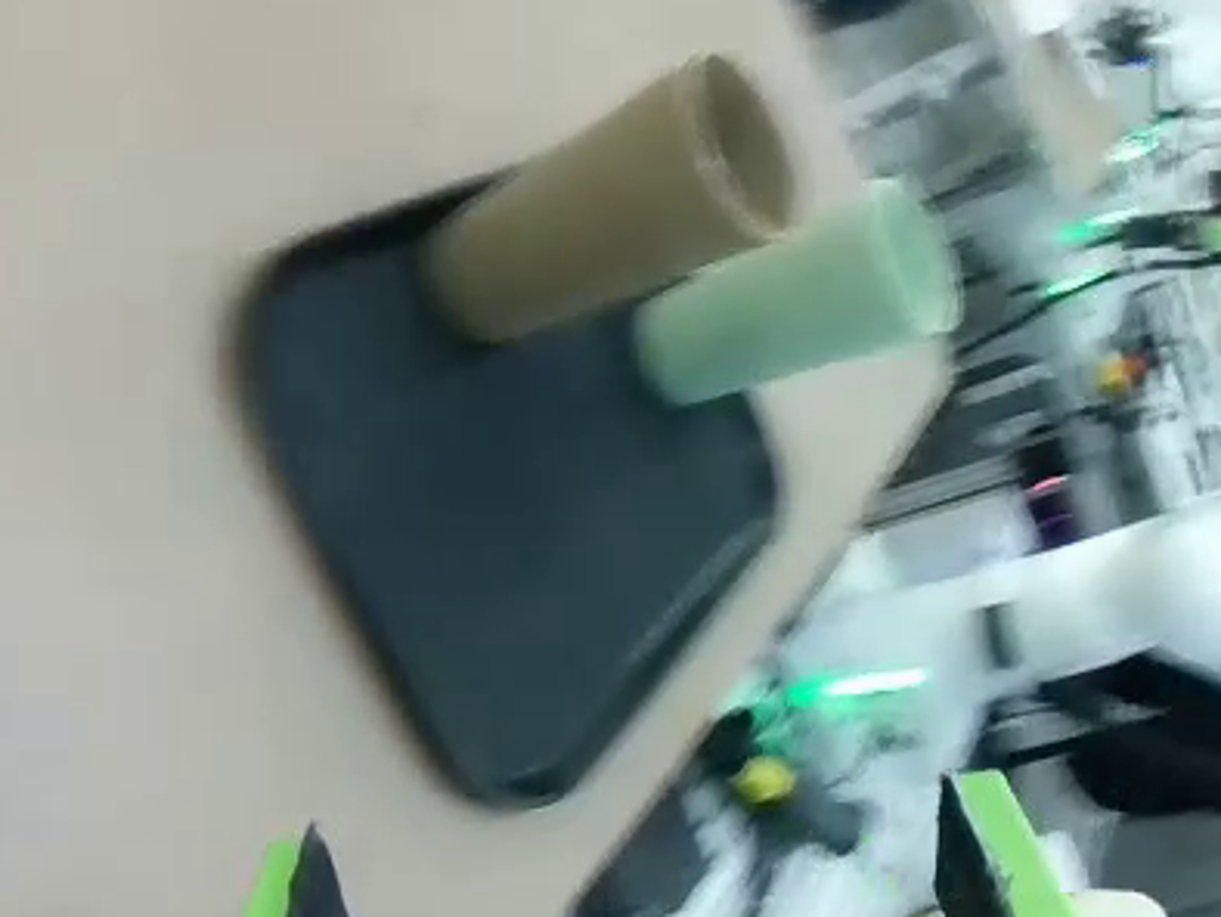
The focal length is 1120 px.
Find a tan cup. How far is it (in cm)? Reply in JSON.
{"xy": [680, 181], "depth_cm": 42.6}
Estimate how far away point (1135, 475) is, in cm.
232.0
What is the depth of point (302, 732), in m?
0.389
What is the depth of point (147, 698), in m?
0.343
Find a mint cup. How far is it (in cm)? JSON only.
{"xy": [866, 280], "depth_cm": 54.4}
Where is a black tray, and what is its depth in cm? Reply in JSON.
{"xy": [528, 528], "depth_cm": 52.2}
